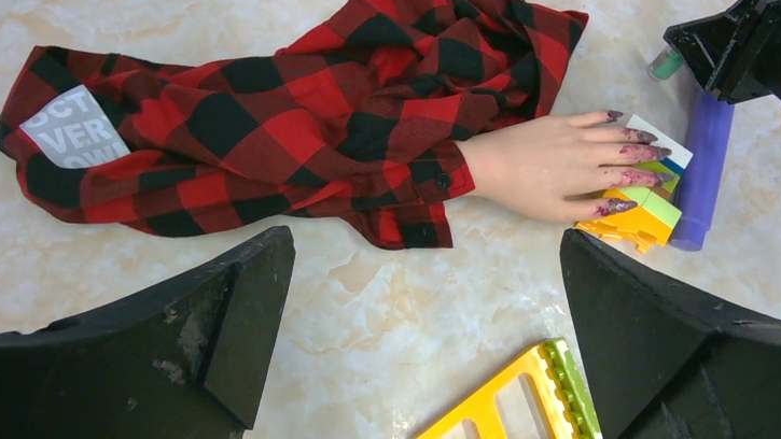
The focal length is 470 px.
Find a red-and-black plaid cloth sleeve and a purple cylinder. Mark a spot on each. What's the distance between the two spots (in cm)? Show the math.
Red-and-black plaid cloth sleeve: at (282, 116), depth ~ 32.5 cm
Purple cylinder: at (702, 170), depth ~ 41.5 cm
Offset in the image plane ~ 35.1 cm
Depth offset = 41.5 - 32.5 = 9.0 cm
Distance = sqrt(offset in the image plane**2 + depth offset**2) = sqrt(35.1**2 + 9.0**2) = 36.2 cm
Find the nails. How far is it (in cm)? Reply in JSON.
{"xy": [643, 152], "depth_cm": 38.4}
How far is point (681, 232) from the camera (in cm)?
40.0
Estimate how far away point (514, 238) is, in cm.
40.4
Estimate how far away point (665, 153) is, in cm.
40.8
